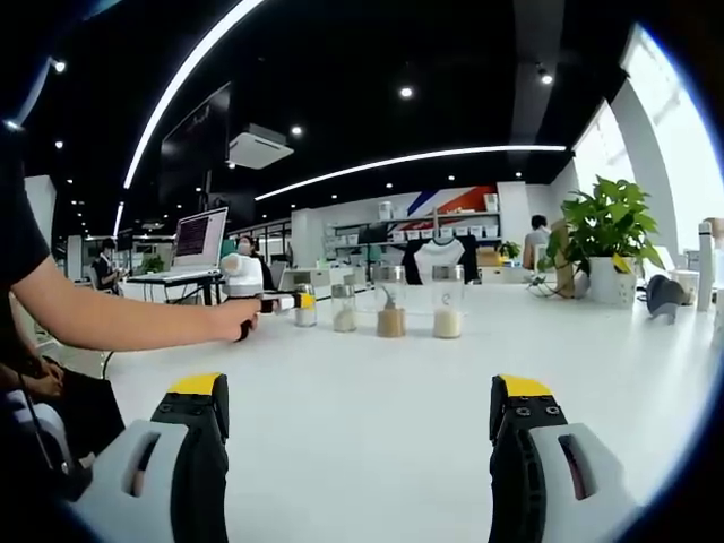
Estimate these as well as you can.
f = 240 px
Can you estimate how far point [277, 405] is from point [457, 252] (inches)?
45.4
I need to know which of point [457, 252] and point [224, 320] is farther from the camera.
point [457, 252]
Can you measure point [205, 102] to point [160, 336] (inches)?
36.5
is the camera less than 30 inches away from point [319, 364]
yes
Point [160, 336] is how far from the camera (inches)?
9.7
